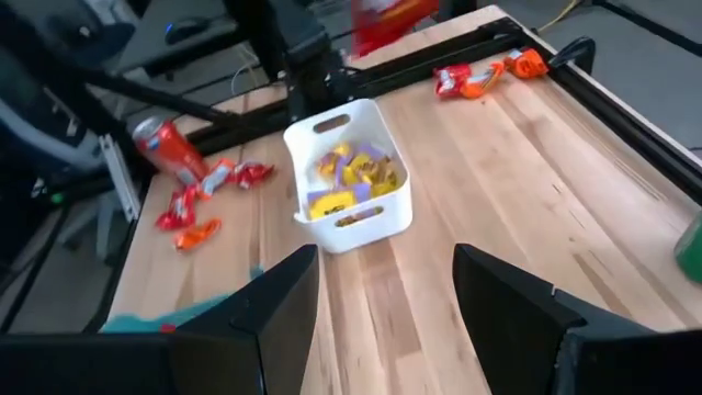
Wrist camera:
**Question:** Are the gripper fingertips closer than 28 inches to the green can seen at <686, 241>?
**Answer:** Yes.

